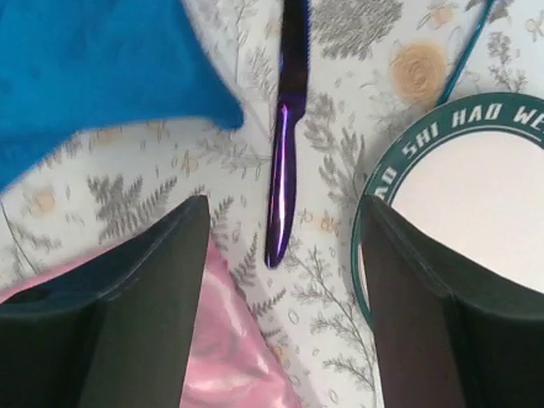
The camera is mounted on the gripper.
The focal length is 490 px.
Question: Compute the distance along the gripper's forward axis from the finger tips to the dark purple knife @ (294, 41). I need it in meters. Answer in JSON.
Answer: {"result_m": 0.166}

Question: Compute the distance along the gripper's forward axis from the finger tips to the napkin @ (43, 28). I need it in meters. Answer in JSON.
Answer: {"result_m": 0.151}

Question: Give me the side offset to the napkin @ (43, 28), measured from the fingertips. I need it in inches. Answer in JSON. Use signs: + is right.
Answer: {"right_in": -5.6}

